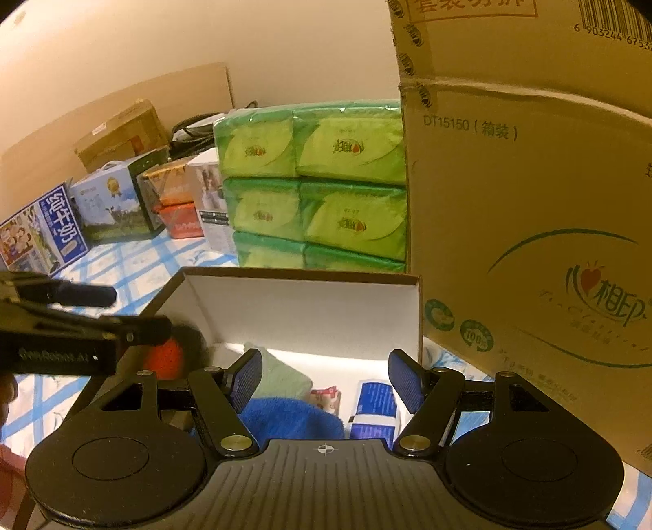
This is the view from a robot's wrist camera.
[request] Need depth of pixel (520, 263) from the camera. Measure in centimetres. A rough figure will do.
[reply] 20 cm.
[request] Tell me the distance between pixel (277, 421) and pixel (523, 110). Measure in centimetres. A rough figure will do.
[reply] 28 cm.
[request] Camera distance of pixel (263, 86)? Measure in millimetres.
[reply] 1215 mm.
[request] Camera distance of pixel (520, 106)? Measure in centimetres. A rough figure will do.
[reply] 14 cm.
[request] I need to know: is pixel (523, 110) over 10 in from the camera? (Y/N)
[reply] N.
